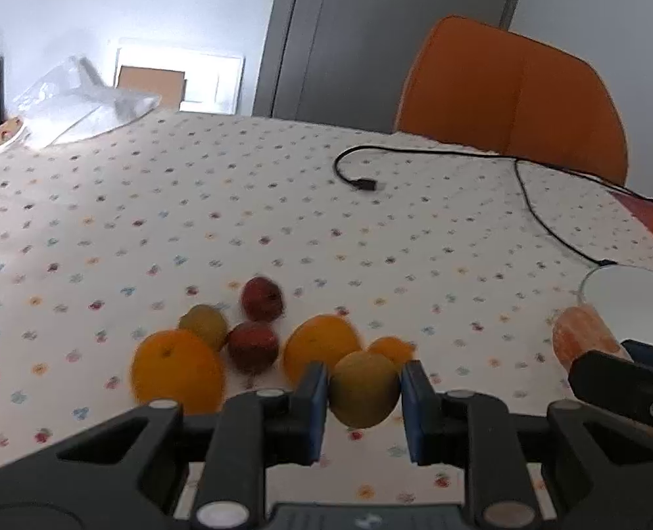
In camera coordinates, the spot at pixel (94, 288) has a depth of 25.7 cm.
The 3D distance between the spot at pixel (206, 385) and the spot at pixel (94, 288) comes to 11.2 cm.
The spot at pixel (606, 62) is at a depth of 114.6 cm.
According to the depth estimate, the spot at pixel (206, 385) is 19.1 cm from the camera.
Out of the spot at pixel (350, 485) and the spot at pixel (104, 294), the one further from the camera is the spot at pixel (104, 294).
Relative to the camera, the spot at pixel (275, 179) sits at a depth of 41.2 cm.
